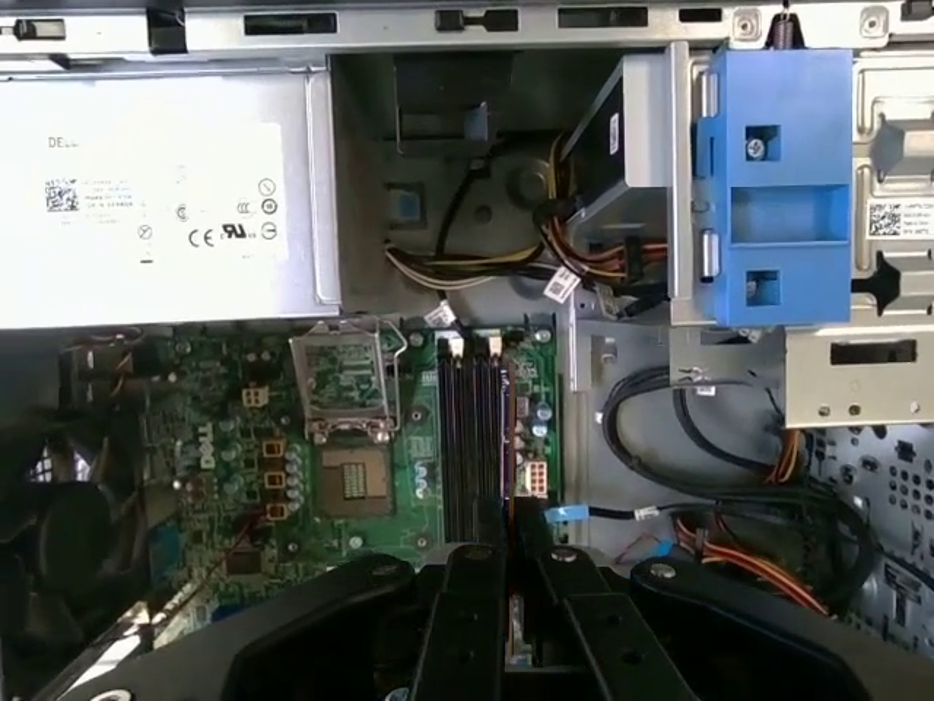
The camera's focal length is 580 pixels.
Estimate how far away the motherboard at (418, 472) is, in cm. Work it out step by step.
Real size ≈ 22.0 cm
Opposite edges: (174, 485), (559, 465)
Size in the image = sqrt((559 - 174)^2 + (485 - 465)^2) = 386 px
Distance = focal length * real size / size in the image = 580 * 22.0 / 386 = 33.1 cm
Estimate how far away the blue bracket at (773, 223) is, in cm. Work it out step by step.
Real size ≈ 8.1 cm
Opposite edges: (773, 51), (773, 324)
Size in the image = 324 - 51 = 273 px
Distance = focal length * real size / size in the image = 580 * 8.1 / 273 = 17.2 cm
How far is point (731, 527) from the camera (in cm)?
33.7
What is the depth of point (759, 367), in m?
0.288
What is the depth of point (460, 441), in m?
0.325
